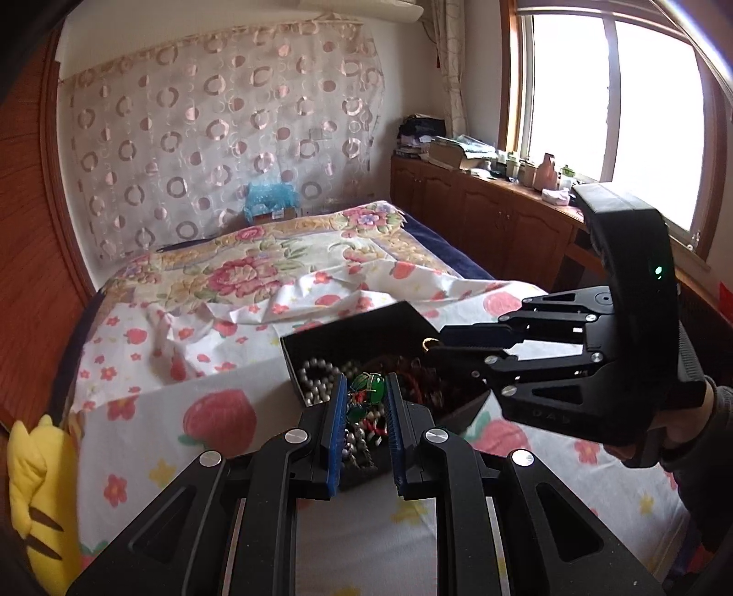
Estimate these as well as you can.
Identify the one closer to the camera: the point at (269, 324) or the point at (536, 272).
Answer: point at (269, 324)
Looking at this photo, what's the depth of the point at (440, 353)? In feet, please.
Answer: 0.6
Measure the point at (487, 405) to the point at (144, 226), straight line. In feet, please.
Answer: 6.9
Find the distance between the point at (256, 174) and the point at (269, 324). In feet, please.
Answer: 4.7
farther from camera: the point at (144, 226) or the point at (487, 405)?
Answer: point at (144, 226)
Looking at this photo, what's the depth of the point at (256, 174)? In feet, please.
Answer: 5.5
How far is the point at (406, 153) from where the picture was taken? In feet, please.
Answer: 6.3
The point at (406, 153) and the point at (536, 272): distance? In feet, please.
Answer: 4.4
